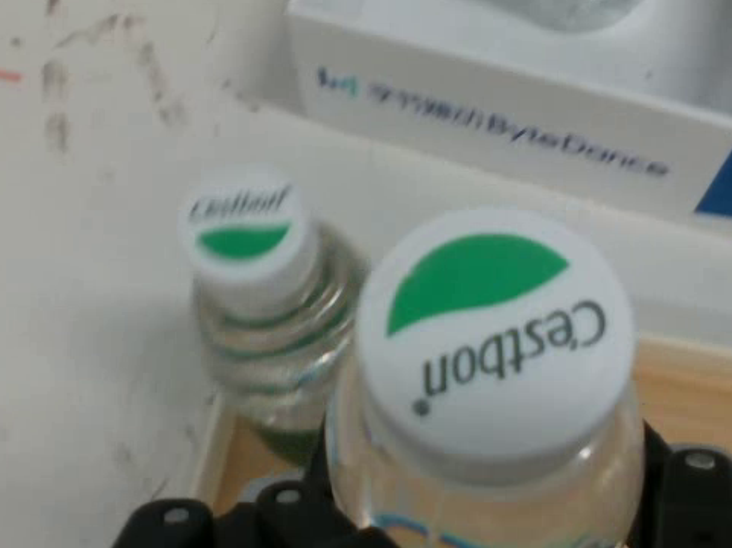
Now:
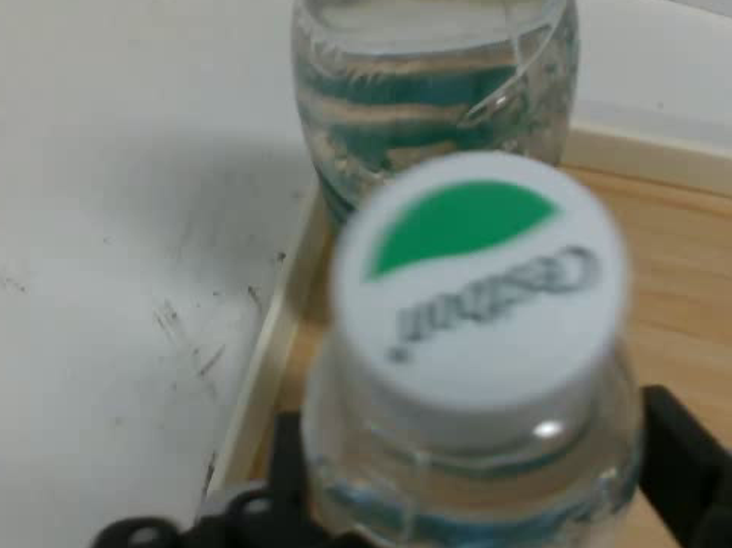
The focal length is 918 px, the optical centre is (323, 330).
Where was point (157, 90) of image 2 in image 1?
[106, 261]
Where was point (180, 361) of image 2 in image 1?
[133, 490]
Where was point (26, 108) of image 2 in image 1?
[0, 280]
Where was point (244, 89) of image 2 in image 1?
[176, 258]
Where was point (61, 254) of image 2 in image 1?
[34, 404]
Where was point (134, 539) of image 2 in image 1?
on the gripper
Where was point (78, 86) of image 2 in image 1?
[41, 259]
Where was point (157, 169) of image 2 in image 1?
[109, 329]
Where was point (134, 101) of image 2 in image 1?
[88, 271]
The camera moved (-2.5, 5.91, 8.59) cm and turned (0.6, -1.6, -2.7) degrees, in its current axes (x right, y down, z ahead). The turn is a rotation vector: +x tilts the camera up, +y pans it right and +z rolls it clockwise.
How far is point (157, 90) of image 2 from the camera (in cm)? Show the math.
Same point in image 1: (106, 261)
Lens distortion: small
Corrected for the turn = (106, 261) rotated by (-0.6, 1.6, 2.7) degrees = (136, 262)
Shift in y = 262 - 90 = 172 px
Pixels from centre = 262 - 330 = -68 px
Depth = (focal length * move down - pixels from centre * move ahead) / shift = (918 * 5.91 - (-68) * 8.59) / 172 = (5425.38 - (-584.12)) / 172 = 6009.5 / 172 = 34.9 cm
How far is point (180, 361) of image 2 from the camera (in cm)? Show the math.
Same point in image 1: (133, 490)
Lens distortion: small
Corrected for the turn = (133, 490) rotated by (-0.6, 1.6, 2.7) degrees = (152, 491)
Shift in y = 491 - 361 = 130 px
Pixels from centre = 491 - 330 = 161 px
Depth = (focal length * move down - pixels from centre * move ahead) / shift = (918 * 5.91 - 161 * 8.59) / 130 = (5425.38 - 1382.99) / 130 = 4042.39 / 130 = 31.1 cm
